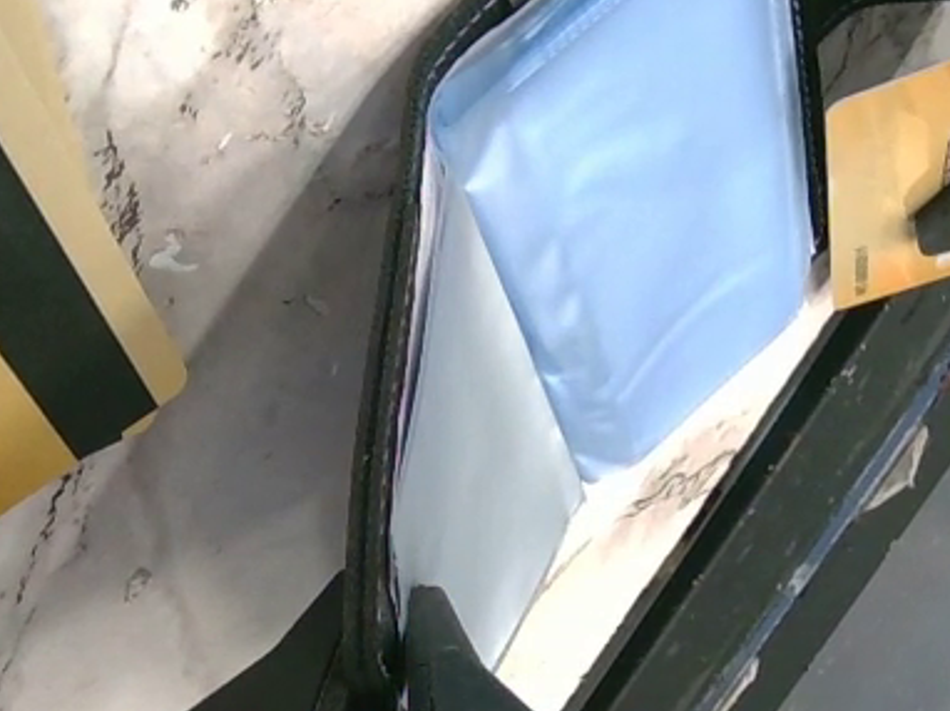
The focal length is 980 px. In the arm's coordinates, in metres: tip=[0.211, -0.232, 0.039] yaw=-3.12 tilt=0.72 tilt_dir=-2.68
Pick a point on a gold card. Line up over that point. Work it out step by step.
Gold card: at (903, 137)
Where the gripper would land: (292, 528)
Offset right in the image ≈ 0.120 m
Offset up in the image ≈ 0.052 m
Image right, in the arm's axes = (cos(yaw), sin(yaw)) = (cos(-3.12), sin(-3.12)) = (-1.000, -0.022)
Image up, in the arm's axes = (-sin(yaw), cos(yaw)) = (0.022, -1.000)
Move = offset right × image right + offset up × image up = 0.120 × (-1.000, -0.022) + 0.052 × (0.022, -1.000) = (-0.119, -0.055) m
New position = tip + move = (0.211, -0.232) + (-0.119, -0.055) = (0.092, -0.287) m
Length of the move = √((-0.119)² + (-0.055)²) = 0.131 m
Lined up already (within 0.02 m)? 0.131 ≥ 0.02, so no
